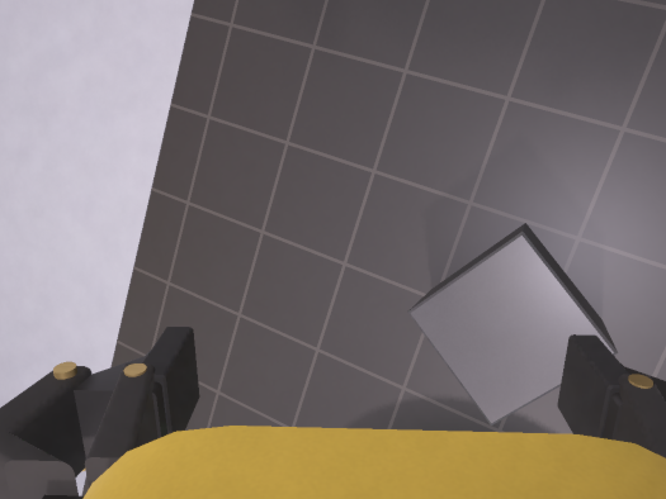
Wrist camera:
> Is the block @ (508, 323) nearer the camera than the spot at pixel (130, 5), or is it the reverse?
The block @ (508, 323)
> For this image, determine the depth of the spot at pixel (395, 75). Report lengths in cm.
27.5 cm
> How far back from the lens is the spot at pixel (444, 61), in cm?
26.6 cm
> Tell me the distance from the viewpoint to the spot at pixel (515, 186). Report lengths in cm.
26.1 cm
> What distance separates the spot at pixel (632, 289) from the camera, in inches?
9.8 in
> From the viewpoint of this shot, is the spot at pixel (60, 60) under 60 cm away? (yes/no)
No
